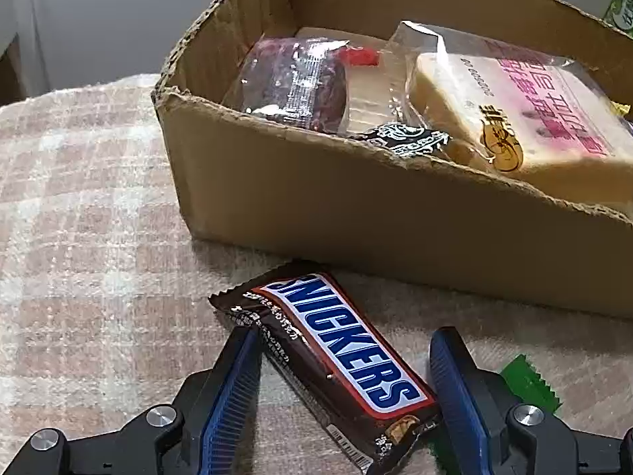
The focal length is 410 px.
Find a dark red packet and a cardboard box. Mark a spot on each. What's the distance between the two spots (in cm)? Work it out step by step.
Dark red packet: pixel (336, 360), depth ≈ 10.7 cm
Cardboard box: pixel (261, 184), depth ≈ 10.6 cm
Gap in the image plane ≈ 5.1 cm
Depth gap = 10.7 − 10.6 = 0.1 cm
Total distance = √(gap in the image plane² + depth gap²) = √(5.1² + 0.1²) = 5.1 cm
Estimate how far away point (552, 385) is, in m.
0.131
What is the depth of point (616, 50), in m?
0.206
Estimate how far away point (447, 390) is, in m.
0.100
